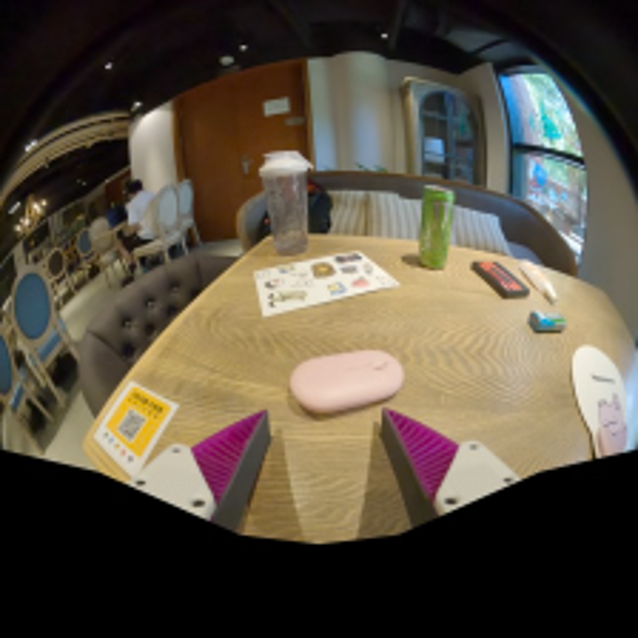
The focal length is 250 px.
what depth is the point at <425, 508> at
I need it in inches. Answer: The camera is 2.5 inches from the point at <425, 508>.
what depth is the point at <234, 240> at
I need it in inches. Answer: The camera is 122.7 inches from the point at <234, 240>.
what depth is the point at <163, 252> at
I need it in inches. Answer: The camera is 84.3 inches from the point at <163, 252>.
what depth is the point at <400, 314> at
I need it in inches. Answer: The camera is 12.6 inches from the point at <400, 314>.
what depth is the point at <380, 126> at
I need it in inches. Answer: The camera is 81.3 inches from the point at <380, 126>.
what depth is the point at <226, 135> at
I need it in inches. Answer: The camera is 92.5 inches from the point at <226, 135>.
